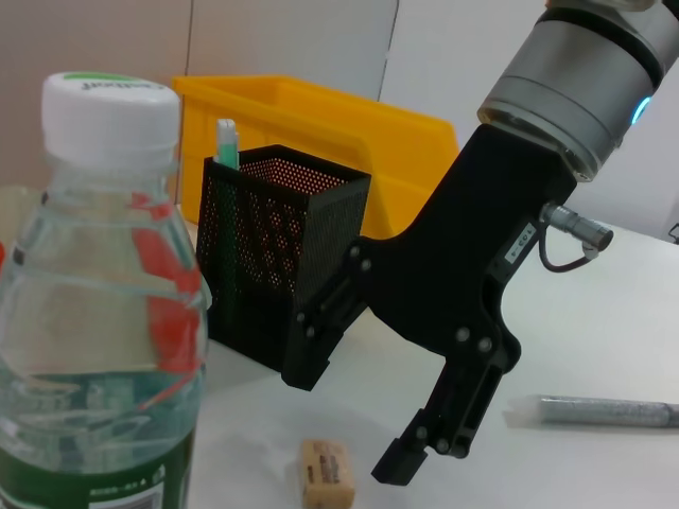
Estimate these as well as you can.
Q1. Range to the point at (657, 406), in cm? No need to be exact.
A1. 39 centimetres.

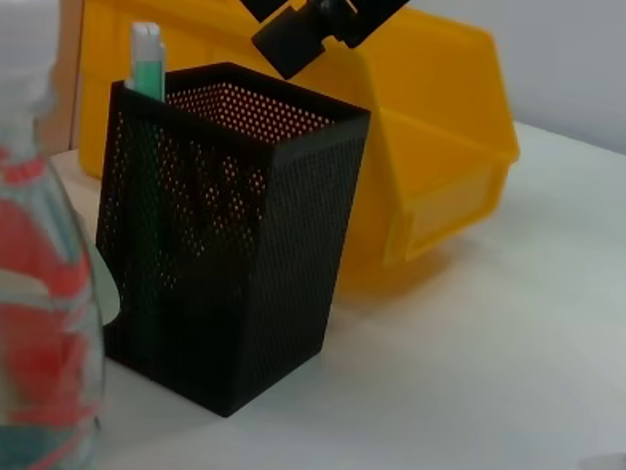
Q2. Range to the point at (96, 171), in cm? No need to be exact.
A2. 55 centimetres.

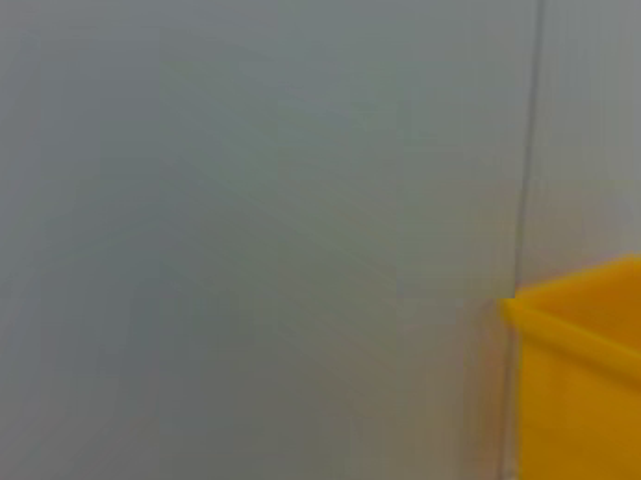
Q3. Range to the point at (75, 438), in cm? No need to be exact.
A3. 40 centimetres.

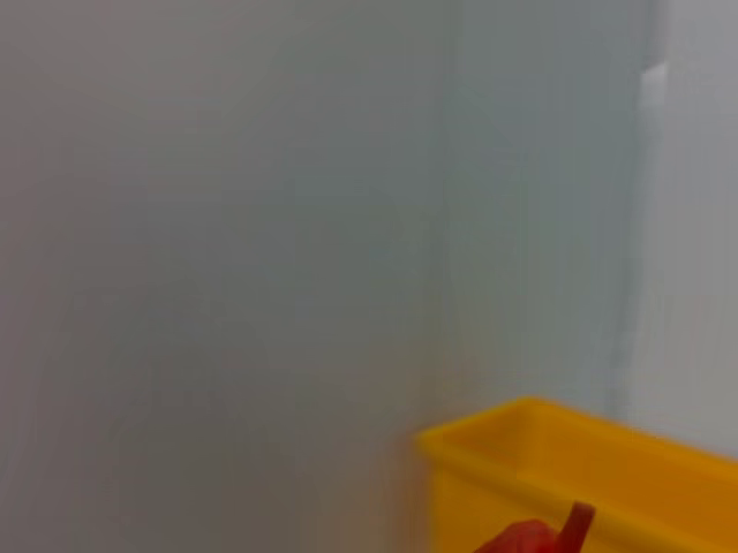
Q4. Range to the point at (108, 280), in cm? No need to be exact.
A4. 31 centimetres.

